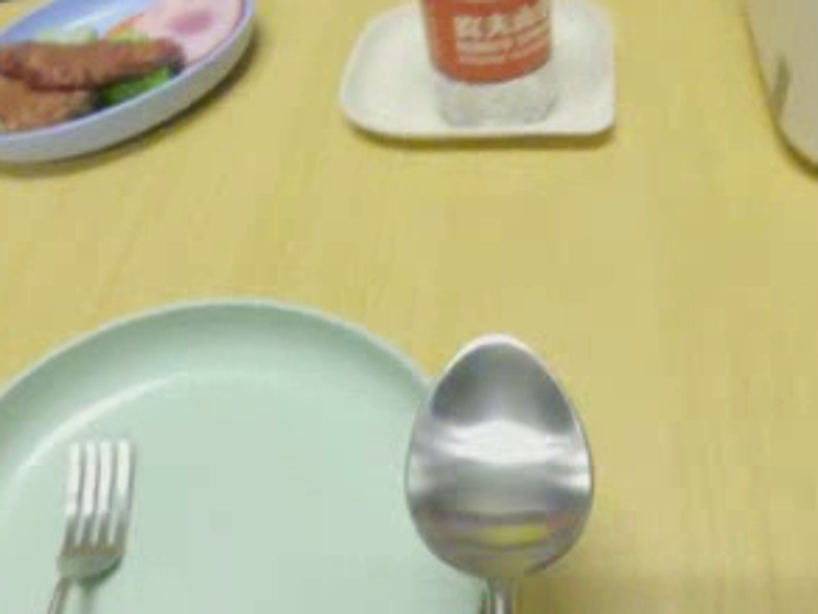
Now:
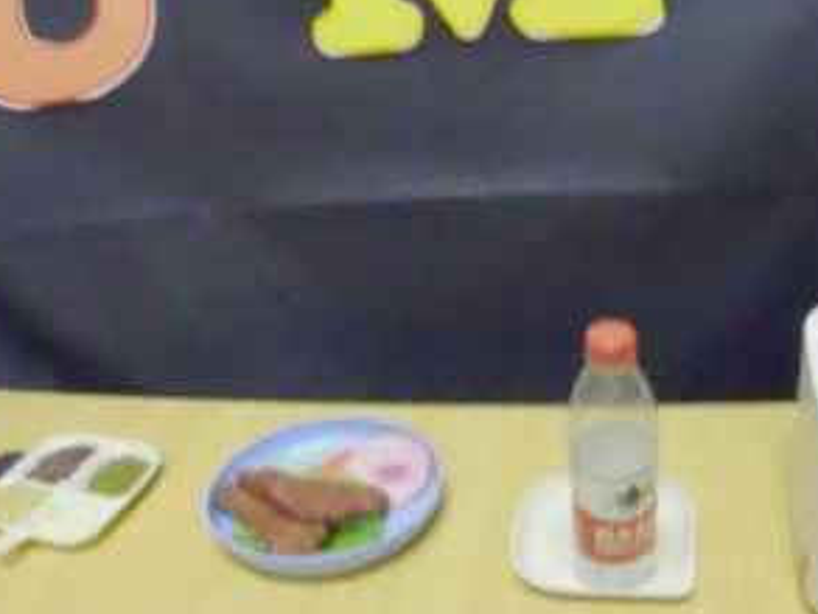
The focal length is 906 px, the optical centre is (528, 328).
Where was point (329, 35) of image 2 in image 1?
out of view
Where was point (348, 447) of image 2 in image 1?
[142, 5]
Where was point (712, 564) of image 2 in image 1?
[640, 93]
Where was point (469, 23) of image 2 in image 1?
out of view
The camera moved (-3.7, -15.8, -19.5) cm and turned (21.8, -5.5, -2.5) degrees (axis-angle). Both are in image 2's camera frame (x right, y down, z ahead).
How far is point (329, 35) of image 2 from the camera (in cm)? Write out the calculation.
Match in image 1: out of view, so can't triangulate
Depth by eye ≈ 89.2 cm
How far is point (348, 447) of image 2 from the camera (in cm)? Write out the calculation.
Match in image 1: (142, 5)
Lens distortion: too large to triangulate
Depth by eye ≈ 82.9 cm
